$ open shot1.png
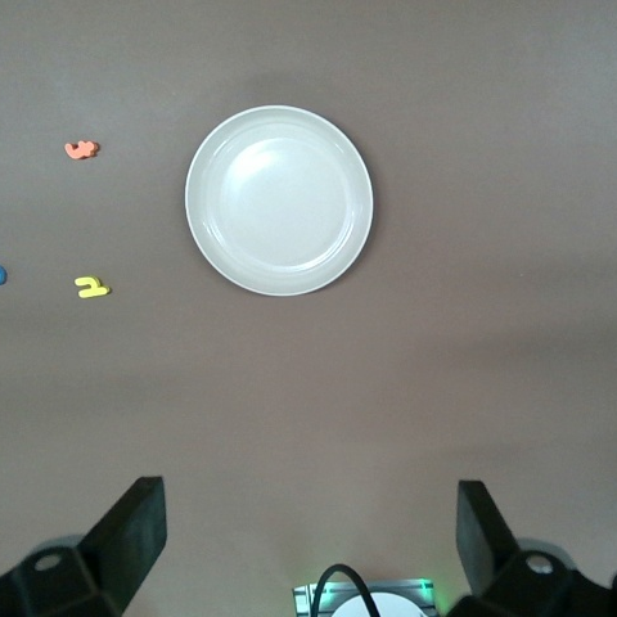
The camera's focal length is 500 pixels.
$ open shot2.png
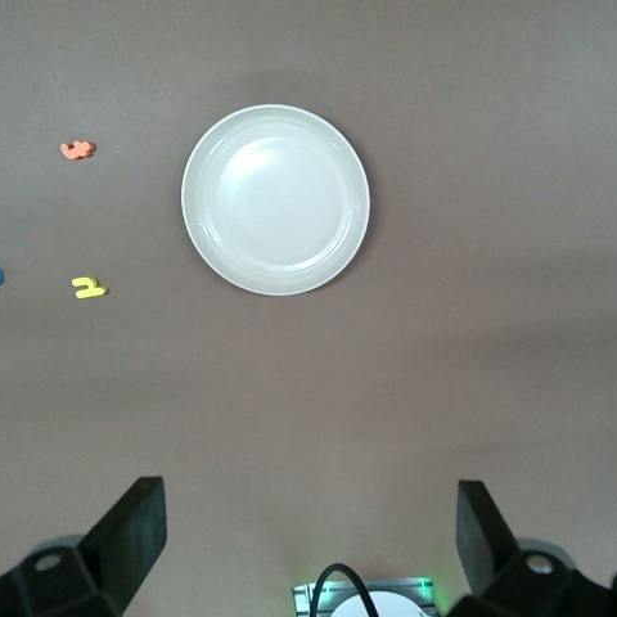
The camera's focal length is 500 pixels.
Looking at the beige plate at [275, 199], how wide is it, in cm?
It's about 20 cm across.
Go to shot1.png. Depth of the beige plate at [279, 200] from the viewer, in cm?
55 cm from the camera.
